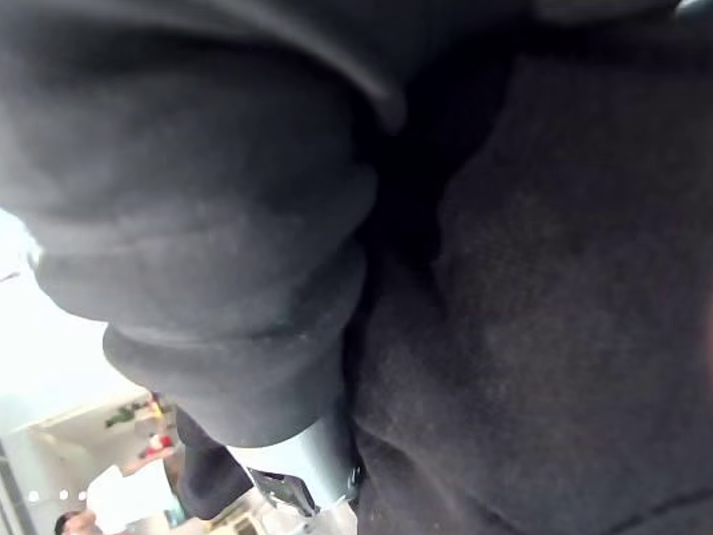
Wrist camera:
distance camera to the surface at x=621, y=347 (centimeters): 6.1
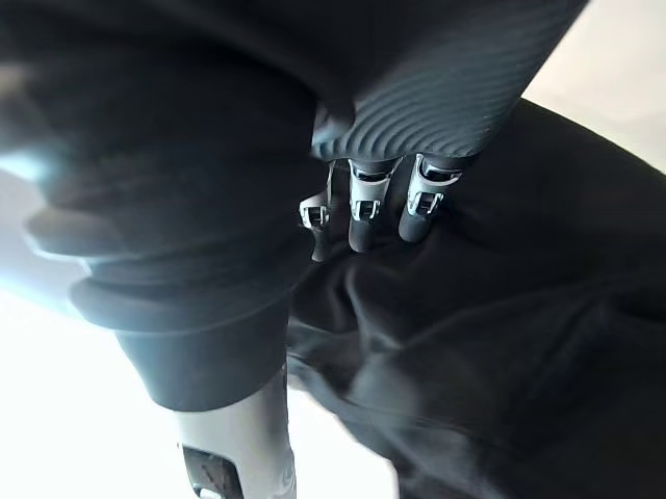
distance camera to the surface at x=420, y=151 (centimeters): 8.6
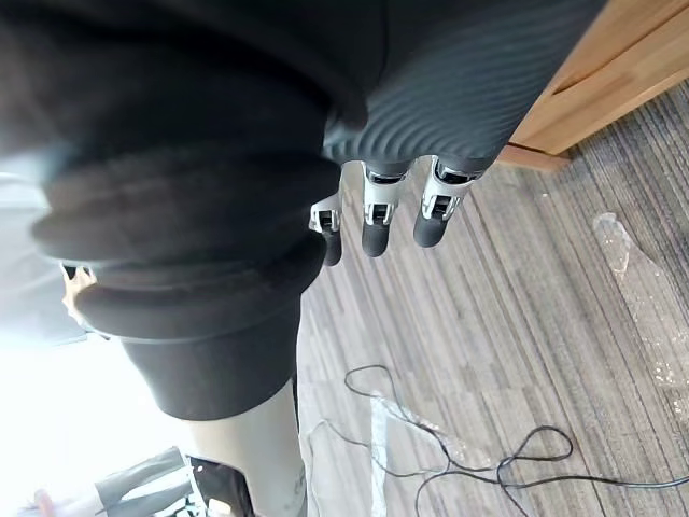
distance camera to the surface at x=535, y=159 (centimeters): 54.2
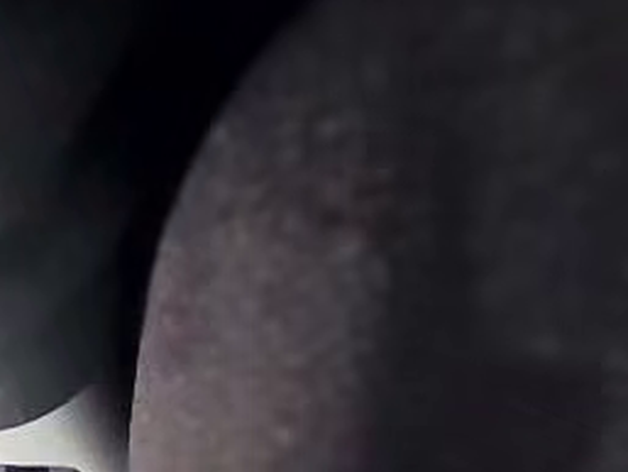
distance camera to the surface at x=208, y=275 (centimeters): 7.2
